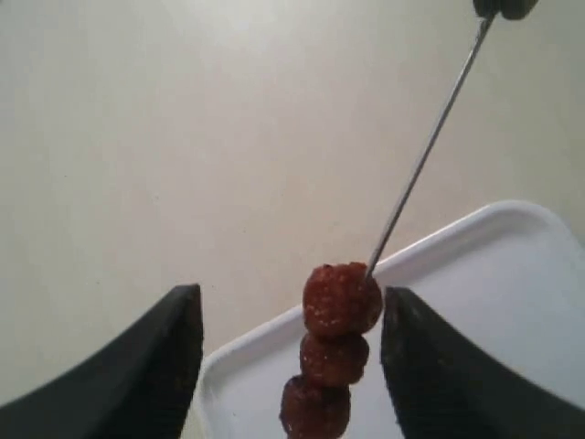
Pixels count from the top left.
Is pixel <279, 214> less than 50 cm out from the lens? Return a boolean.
True
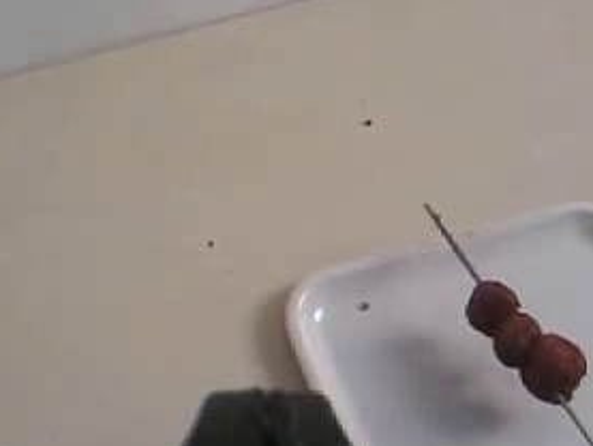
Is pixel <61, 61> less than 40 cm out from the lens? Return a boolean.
False
